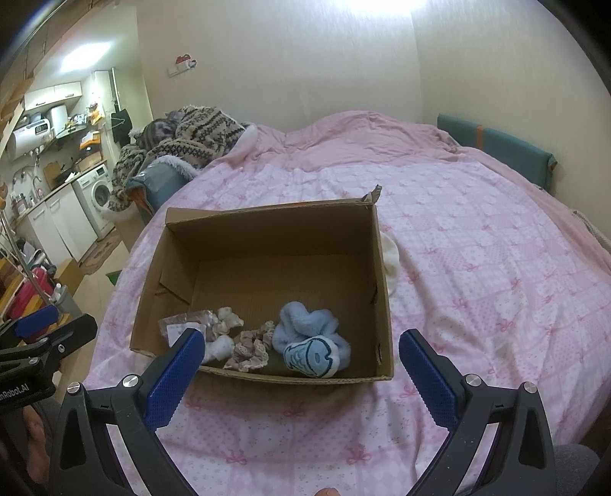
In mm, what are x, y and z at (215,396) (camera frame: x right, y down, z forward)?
(-108, 163, 241)

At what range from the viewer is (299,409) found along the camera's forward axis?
223 mm

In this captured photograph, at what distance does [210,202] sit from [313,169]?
18.59 inches

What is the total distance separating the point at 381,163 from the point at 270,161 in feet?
1.597

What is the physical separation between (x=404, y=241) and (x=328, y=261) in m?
0.181

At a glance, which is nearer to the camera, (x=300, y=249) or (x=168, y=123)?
(x=300, y=249)

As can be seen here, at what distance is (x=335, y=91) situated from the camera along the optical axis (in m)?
1.339

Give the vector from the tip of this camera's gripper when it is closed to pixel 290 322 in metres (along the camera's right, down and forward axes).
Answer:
(-0.016, 0.030, 0.133)

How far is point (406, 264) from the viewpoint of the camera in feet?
1.243

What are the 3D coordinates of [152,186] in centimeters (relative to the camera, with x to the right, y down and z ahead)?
(-41.7, -21.7, 52.4)

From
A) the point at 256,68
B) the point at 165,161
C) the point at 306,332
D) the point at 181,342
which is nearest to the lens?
the point at 181,342

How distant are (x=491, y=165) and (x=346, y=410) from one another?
1.024 m

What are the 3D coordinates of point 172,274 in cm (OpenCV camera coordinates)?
(-19.1, 1.4, 30.4)

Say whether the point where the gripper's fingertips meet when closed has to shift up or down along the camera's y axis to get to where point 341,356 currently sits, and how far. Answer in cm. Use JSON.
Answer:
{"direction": "down", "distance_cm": 5.4}

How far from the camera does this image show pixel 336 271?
328mm

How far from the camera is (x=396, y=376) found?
0.766 ft

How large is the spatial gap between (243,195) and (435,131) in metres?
1.165

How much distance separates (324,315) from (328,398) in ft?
0.315

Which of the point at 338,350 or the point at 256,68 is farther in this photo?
the point at 256,68

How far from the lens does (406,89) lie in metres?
1.296

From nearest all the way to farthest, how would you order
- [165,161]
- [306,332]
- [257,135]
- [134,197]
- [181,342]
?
[181,342]
[306,332]
[134,197]
[165,161]
[257,135]

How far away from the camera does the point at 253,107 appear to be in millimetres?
1384

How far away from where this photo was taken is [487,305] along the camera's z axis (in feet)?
0.904

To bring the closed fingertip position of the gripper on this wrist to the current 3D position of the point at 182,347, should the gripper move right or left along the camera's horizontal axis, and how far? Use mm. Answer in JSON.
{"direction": "left", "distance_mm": 52}

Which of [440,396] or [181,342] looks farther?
[181,342]

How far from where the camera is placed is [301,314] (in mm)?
254

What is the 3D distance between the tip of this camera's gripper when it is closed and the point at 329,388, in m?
0.152
